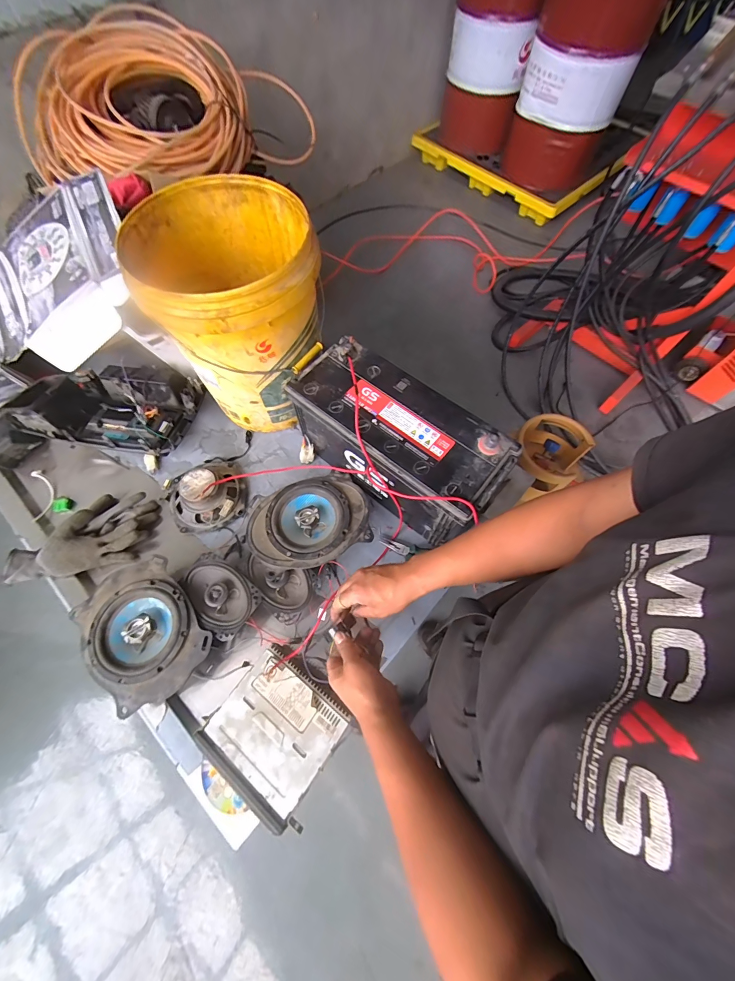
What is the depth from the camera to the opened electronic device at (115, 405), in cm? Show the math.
Opposite edges: (6, 403), (187, 431)
Physical span parallel to the image plane: about 39.0 cm
Apparent span = sqrt((187 - 6)^2 + (431 - 403)^2) = 183 px
Focal length: about 350 px
Distance = focal length * physical span / apparent span = 350 * 39.0 / 183 = 74.6 cm
